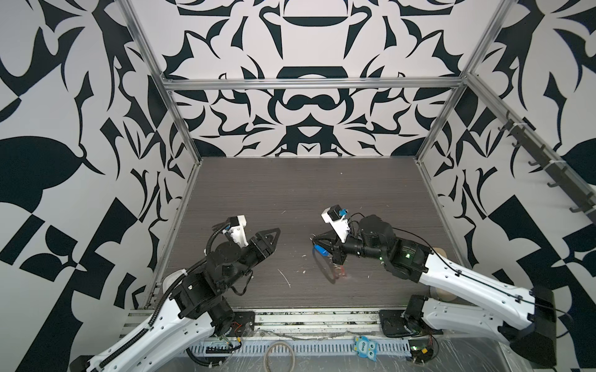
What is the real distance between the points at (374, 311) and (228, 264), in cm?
55.5
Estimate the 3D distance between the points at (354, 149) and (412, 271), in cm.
82.5
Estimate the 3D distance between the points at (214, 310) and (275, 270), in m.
0.257
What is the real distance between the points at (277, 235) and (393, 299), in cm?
48.2
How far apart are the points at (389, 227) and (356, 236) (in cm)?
11.3
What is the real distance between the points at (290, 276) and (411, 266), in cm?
47.1
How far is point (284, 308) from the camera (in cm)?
78.9
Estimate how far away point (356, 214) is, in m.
0.625
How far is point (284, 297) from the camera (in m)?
0.806
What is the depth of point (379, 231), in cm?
51.0
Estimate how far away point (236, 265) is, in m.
0.502
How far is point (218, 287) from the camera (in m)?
0.524
